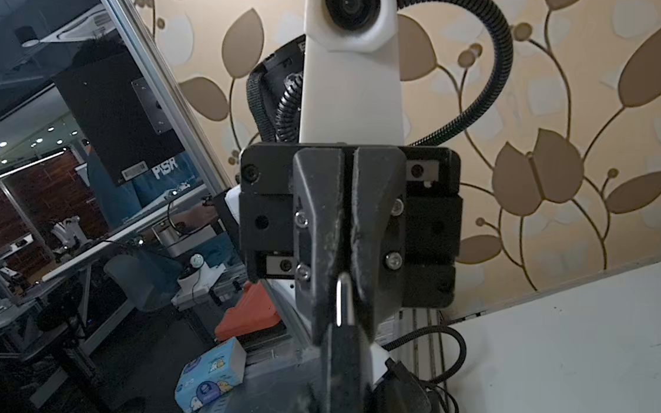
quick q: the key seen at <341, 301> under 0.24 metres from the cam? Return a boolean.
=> true
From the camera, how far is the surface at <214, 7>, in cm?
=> 67.7
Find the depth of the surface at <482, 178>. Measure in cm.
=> 70.6
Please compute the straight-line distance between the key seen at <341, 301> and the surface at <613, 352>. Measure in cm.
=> 61.5
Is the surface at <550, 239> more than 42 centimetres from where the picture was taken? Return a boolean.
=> true
